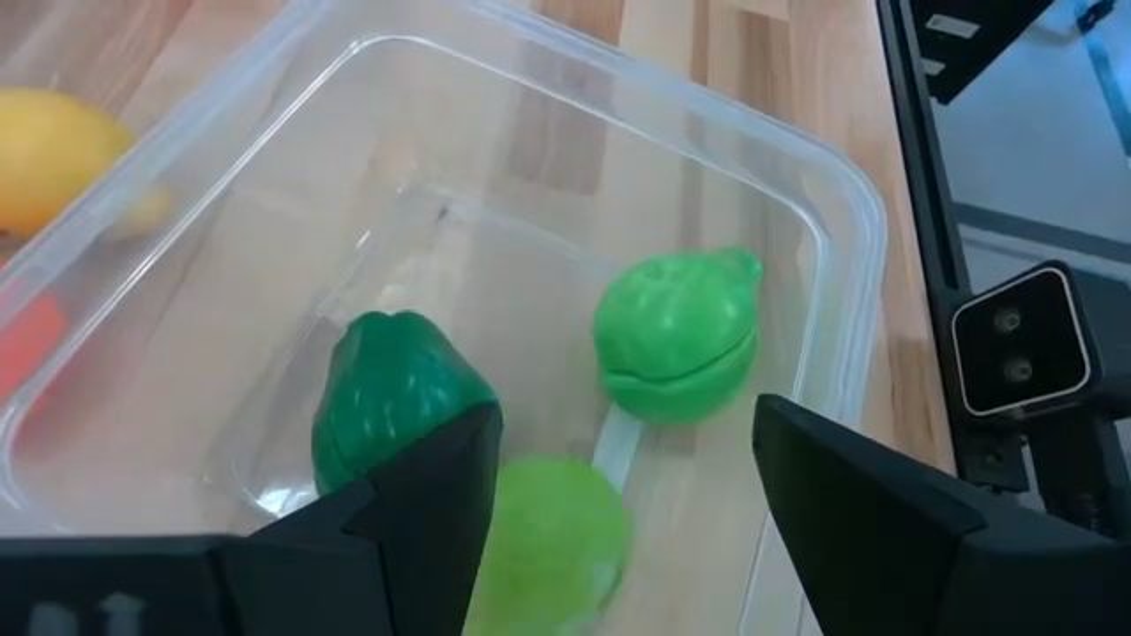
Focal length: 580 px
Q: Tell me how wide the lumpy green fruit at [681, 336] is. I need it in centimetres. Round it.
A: Approx. 5 cm.
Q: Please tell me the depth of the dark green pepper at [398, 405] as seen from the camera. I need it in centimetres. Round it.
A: Approx. 13 cm.
